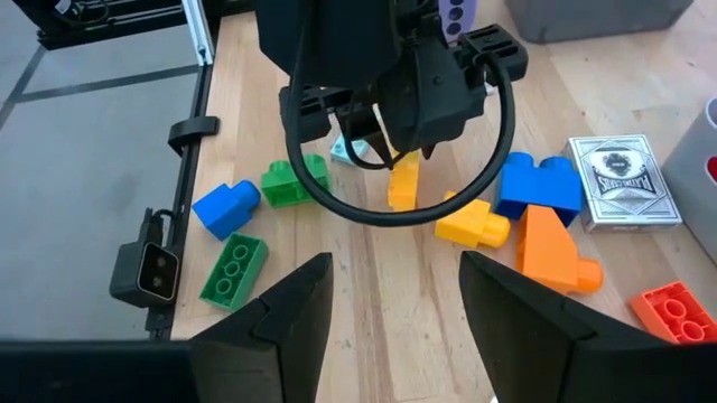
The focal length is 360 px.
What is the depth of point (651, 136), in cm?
34.9
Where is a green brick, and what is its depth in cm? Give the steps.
Pixel: (238, 268)
Edge pixels: (219, 307), (253, 239)
Span in pixels = √((253 - 219)² + (307 - 239)²) = 76 px
Actual span ≈ 6.4 cm
Depth = focal length · actual span / span in pixels = 360 · 6.4 / 76 = 30.3 cm
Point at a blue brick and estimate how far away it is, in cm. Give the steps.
Pixel: (222, 208)
Edge pixels: (204, 224), (255, 187)
Span in pixels = √((255 - 204)² + (224 - 187)²) = 63 px
Actual span ≈ 5.7 cm
Depth = focal length · actual span / span in pixels = 360 · 5.7 / 63 = 32.6 cm
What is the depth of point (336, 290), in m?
0.31
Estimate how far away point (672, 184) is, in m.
0.30
